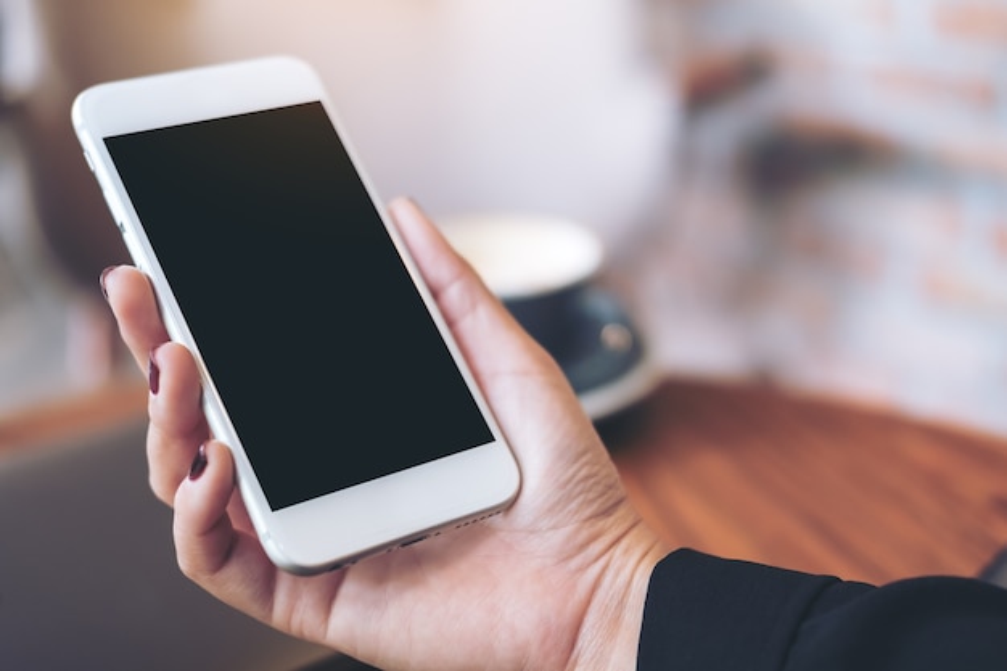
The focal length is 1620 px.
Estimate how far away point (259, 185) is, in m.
0.48
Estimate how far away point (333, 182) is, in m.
0.50
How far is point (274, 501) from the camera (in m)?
0.44
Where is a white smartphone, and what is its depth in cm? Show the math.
Pixel: (295, 312)
Edge pixels: (164, 76), (425, 535)
Size in pixels = sqrt((425 - 164)**2 + (535 - 76)**2) = 528 px
True size ~ 15.3 cm
Depth = focal length * true size / size in pixels = 1620 * 15.3 / 528 = 46.9 cm
